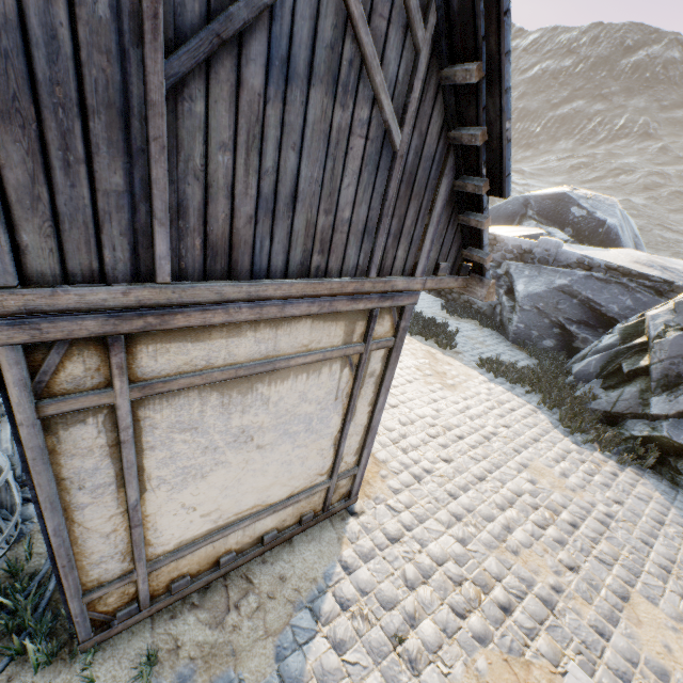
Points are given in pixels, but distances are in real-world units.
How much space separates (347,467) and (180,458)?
213cm

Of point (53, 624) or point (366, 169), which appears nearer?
point (366, 169)

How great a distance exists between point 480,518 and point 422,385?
3288 millimetres

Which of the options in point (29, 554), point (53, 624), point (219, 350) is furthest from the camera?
point (29, 554)

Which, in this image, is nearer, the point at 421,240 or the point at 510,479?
the point at 421,240

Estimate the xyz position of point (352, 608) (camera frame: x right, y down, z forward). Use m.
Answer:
(0.11, 2.71, 3.46)

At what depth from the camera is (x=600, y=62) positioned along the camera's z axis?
6994 centimetres

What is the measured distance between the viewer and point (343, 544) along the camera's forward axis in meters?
4.05

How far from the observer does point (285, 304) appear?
7.98 ft

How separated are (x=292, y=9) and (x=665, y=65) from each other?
103m

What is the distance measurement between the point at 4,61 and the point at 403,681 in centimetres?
478

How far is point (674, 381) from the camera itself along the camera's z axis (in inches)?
269

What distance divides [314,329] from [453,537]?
3.51 m

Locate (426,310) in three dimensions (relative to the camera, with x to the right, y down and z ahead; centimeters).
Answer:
(316, -117, 1273)

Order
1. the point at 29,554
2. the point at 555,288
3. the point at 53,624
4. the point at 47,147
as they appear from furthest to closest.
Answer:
the point at 555,288 > the point at 29,554 > the point at 53,624 > the point at 47,147

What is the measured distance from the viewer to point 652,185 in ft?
150

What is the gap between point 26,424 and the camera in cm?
180

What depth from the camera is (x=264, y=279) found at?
233cm

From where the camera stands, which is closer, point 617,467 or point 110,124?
point 110,124

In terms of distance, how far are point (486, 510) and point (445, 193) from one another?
14.3 ft

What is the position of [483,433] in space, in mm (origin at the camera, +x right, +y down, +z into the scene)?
(2723, 1764, 6527)

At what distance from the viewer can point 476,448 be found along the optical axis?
6090 millimetres

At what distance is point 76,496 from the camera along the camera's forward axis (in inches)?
86.5
